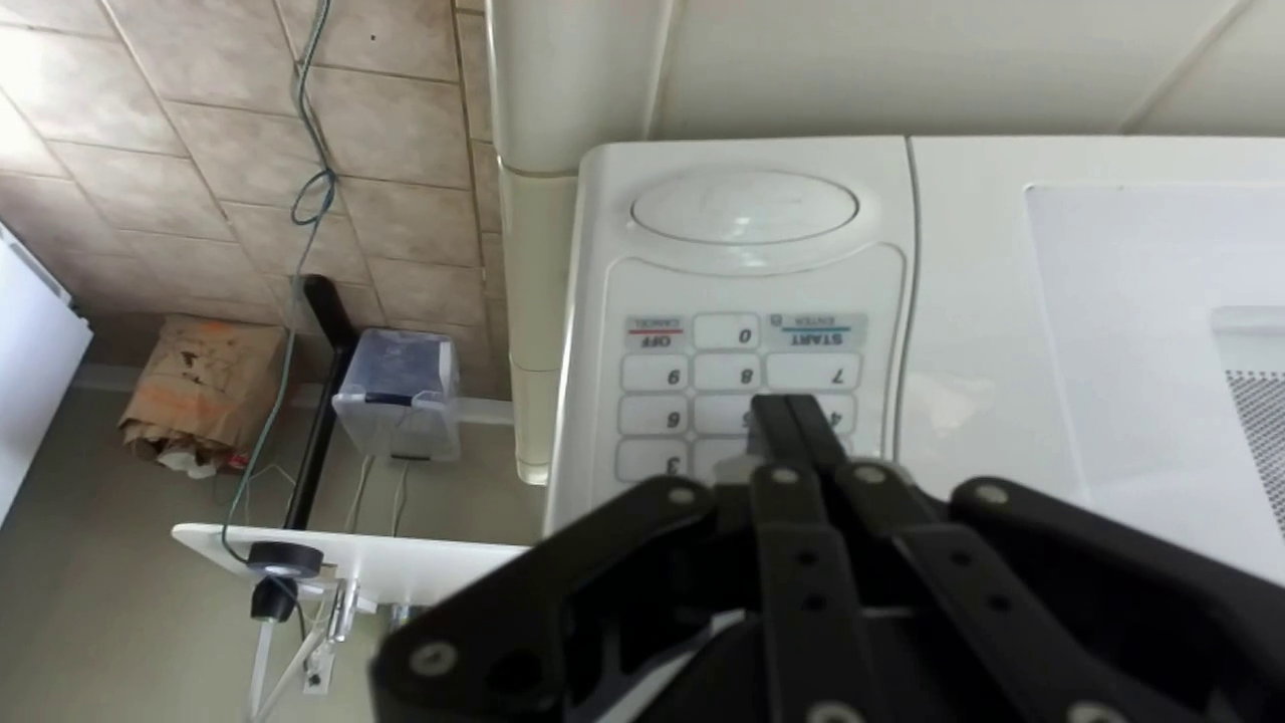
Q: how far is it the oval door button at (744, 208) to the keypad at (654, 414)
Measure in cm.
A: roughly 6.7 cm
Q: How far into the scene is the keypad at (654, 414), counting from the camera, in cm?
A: Estimated at 18.5 cm.
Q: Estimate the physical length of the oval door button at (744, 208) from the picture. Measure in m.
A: 0.064 m end to end.
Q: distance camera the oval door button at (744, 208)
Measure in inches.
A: The oval door button at (744, 208) sits about 8.2 in away.
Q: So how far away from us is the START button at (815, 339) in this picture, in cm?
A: Its depth is about 19.0 cm.
